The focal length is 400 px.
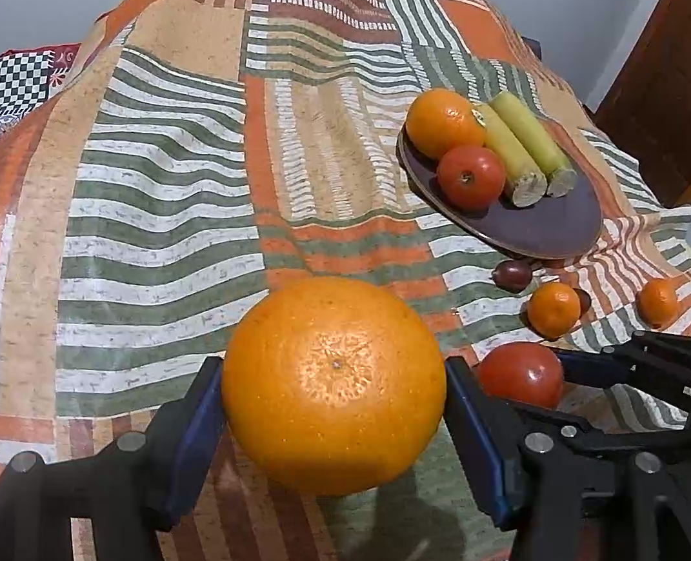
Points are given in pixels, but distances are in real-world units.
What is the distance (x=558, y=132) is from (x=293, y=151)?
32.9 centimetres

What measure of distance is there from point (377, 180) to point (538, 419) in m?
0.191

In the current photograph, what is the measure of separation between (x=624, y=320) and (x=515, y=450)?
0.251 meters

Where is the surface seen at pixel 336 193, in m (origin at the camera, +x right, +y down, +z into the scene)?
(-0.006, -0.062, 0.276)

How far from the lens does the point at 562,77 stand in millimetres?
1704

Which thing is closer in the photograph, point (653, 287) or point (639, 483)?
point (639, 483)

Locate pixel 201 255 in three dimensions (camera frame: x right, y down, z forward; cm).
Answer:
(-8.0, -1.4, 21.0)

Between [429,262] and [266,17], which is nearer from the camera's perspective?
[429,262]

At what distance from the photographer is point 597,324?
0.246 meters

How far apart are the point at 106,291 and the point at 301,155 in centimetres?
17.8

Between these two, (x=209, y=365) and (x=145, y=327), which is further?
(x=145, y=327)

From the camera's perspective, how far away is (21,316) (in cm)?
15.4

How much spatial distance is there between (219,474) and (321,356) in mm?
97

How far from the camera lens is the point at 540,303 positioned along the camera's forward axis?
22.2 cm

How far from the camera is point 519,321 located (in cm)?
23.4

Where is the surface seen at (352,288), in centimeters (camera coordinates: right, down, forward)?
(0.2, 0.2, 11.2)

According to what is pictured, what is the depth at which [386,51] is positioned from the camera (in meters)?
0.424

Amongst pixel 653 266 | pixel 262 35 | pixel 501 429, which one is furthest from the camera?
pixel 262 35

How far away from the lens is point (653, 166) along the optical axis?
1570 mm

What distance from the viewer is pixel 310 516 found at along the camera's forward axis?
0.468 ft

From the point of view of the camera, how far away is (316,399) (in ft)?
0.302

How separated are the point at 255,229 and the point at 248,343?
132 mm

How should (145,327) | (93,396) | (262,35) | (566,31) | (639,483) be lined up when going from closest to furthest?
(639,483) → (93,396) → (145,327) → (262,35) → (566,31)
